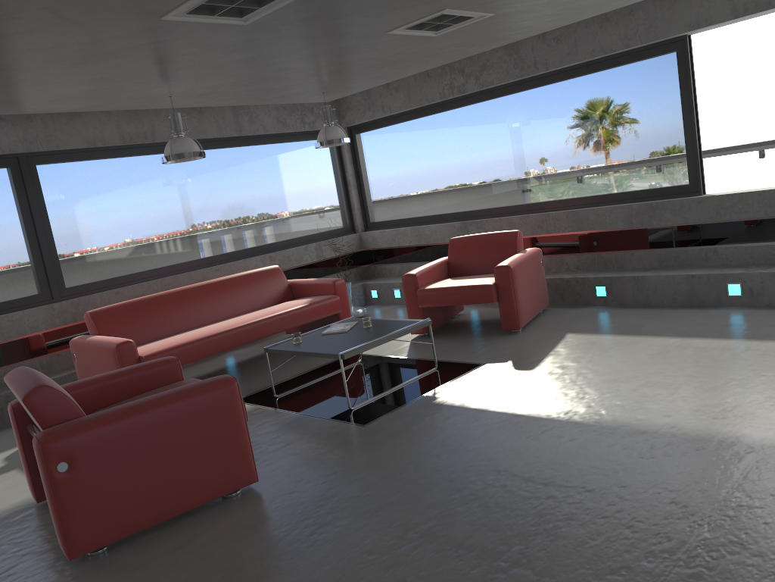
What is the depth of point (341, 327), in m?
5.78
